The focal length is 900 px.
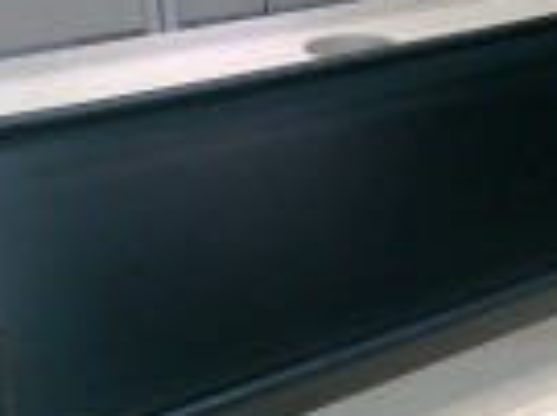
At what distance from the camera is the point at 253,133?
11.76 inches

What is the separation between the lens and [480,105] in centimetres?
32.0

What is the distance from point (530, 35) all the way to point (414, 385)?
247mm

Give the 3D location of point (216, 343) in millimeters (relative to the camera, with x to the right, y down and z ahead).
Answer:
(-13, 29, 190)

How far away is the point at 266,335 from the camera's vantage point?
19.2 cm

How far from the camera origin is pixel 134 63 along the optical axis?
0.413m

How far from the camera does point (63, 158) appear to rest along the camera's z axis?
28.6cm

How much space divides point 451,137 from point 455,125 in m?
0.011

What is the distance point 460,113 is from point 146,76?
147 millimetres

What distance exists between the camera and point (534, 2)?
19.44 inches

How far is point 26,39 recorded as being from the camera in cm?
162.3

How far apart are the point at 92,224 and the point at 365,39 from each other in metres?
0.228

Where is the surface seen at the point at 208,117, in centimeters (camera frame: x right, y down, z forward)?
(-2.3, -3.0, 31.3)

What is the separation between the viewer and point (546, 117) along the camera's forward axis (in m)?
0.308

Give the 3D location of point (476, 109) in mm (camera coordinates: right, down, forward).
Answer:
(70, -35, 314)

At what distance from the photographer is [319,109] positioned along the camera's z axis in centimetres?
32.0

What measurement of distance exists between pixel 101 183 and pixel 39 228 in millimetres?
31
